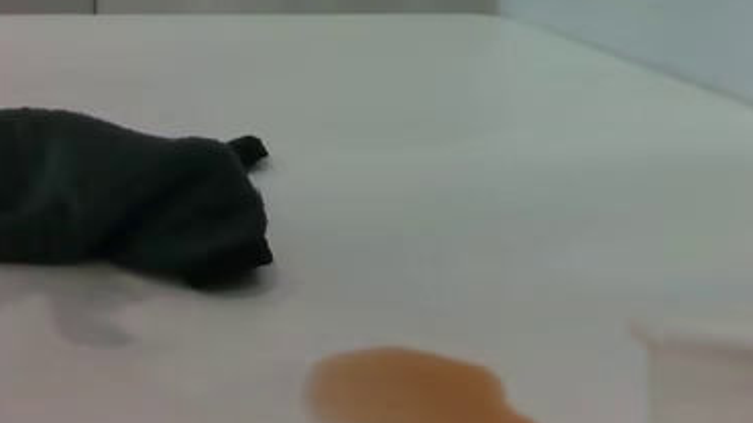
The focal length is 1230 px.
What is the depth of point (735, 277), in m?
0.42
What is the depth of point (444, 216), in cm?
44.9
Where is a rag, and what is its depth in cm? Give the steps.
Position in the image: (86, 188)
Edge pixels: (69, 265), (87, 115)
Size in pixels = sqrt((87 - 69)**2 + (265 - 115)**2) = 151 px
Real size ~ 4.7 cm
Distance = focal length * real size / size in pixels = 1230 * 4.7 / 151 = 38.3 cm
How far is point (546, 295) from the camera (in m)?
0.39
